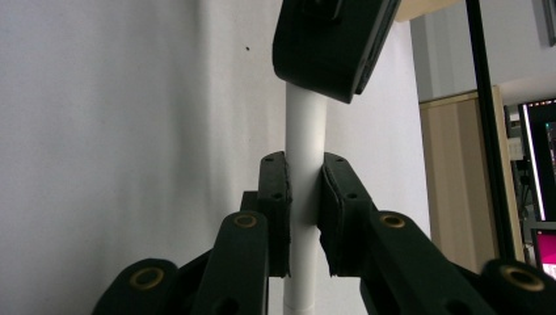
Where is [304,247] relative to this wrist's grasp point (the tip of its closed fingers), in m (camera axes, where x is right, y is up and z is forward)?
(0.000, -0.022, -0.022)

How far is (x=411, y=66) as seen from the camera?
456 mm

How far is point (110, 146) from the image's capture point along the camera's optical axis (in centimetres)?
9.0

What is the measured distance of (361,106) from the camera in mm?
266

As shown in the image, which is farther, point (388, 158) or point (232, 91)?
point (388, 158)

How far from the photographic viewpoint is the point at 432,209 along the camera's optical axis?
53.72 inches

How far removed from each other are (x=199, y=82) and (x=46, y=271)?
0.083 metres

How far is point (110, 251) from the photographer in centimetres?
8.7

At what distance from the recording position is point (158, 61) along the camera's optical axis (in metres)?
0.107

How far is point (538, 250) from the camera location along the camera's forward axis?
1.296 metres

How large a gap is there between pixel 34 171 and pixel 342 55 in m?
0.083

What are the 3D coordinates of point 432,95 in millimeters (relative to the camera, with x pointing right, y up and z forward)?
(749, 300, 1375)

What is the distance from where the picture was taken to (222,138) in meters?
0.127

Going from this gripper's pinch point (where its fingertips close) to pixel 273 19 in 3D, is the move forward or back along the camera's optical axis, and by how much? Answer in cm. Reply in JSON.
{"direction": "forward", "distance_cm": 5.7}

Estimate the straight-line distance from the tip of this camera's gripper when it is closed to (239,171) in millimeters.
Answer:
34

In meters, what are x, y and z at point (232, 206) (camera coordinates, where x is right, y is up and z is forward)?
(-0.020, -0.022, 0.128)

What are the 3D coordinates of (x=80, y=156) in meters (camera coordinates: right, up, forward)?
(-0.058, 0.000, 0.084)

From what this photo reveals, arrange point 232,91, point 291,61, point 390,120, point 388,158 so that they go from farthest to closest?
1. point 390,120
2. point 388,158
3. point 232,91
4. point 291,61

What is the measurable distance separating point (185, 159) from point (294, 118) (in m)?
0.055

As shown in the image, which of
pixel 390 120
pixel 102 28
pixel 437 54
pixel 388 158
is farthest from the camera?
pixel 437 54

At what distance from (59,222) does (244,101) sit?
0.090 metres

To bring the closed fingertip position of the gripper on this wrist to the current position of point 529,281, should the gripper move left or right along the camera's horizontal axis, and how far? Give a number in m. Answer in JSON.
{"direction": "right", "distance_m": 0.036}

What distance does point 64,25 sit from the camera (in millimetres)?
84

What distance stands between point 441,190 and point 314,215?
4.838 ft

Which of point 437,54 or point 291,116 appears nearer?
point 291,116

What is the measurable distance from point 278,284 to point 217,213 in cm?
5.3

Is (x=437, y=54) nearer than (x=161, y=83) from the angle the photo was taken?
No
